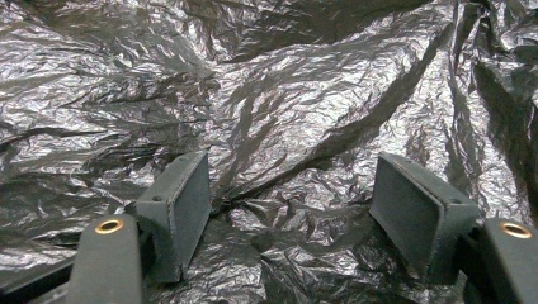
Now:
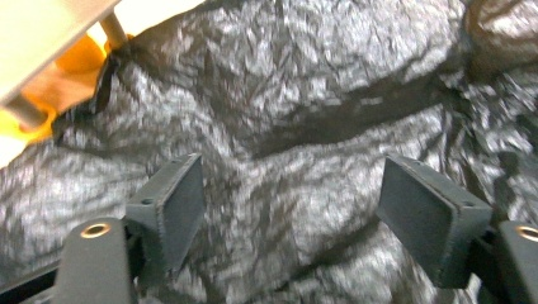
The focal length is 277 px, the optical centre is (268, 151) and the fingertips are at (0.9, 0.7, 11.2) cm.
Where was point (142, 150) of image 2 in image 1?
[98, 32]
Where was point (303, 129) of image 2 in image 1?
[293, 23]
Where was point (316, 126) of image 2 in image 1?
[309, 18]
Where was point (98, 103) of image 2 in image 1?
out of view
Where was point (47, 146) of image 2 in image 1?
out of view
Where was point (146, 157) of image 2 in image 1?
[102, 39]
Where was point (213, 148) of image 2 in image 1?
[188, 46]
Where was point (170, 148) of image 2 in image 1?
[134, 37]
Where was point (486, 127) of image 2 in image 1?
[501, 24]
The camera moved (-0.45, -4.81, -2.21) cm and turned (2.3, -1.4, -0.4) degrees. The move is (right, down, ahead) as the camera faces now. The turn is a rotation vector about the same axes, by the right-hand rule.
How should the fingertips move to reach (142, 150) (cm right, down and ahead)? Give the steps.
Same point in image 1: (98, 32)
Lens distortion: small
With the camera's turn undone = (98, 32) rotated by (-2.3, 1.4, 0.4) degrees = (111, 45)
Shift in y = 45 − 150 = -105 px
Pixels from centre = 45 − 151 = -106 px
Depth = (focal length × move down − pixels from centre × move ahead) ÷ shift = (277 × (-4.81) − (-106) × (-2.21)) ÷ (-105) = (-1332.37 − 234.26) ÷ (-105) = -1566.63 ÷ (-105) = 14.9 cm
Right of the camera = (x − centre x) × depth ÷ focal length = (142 − 268) × 14.9 ÷ 277 = -6.8 cm
Down from the camera = (y − centre y) × depth ÷ focal length = (150 − 151) × 14.9 ÷ 277 = -0.1 cm
Offset = (right, down, depth) − fingertips = (-6.8, -0.1, 14.9) − (0.9, 0.7, 11.2) = (-7.7, -0.8, 3.7) cm
Is that point where the fingertips would close? no
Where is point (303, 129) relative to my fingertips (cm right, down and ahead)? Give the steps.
Same point in image 1: (293, 23)
Lens distortion: small
With the camera's turn undone = (293, 23) rotated by (-2.3, 1.4, 0.4) degrees = (300, 36)
Shift in y = 36 − 129 = -93 px
Pixels from centre = 36 − 151 = -115 px
Depth = (focal length × move down − pixels from centre × move ahead) ÷ shift = (277 × (-4.81) − (-115) × (-2.21)) ÷ (-93) = (-1332.37 − 254.15) ÷ (-93) = -1586.52 ÷ (-93) = 17.1 cm
Right of the camera = (x − centre x) × depth ÷ focal length = (303 − 268) × 17.1 ÷ 277 = 2.2 cm
Down from the camera = (y − centre y) × depth ÷ focal length = (129 − 151) × 17.1 ÷ 277 = -1.4 cm
Offset = (right, down, depth) − fingertips = (2.2, -1.4, 17.1) − (0.9, 0.7, 11.2) = (1.3, -2.1, 5.9) cm
Is that point where the fingertips would close? no
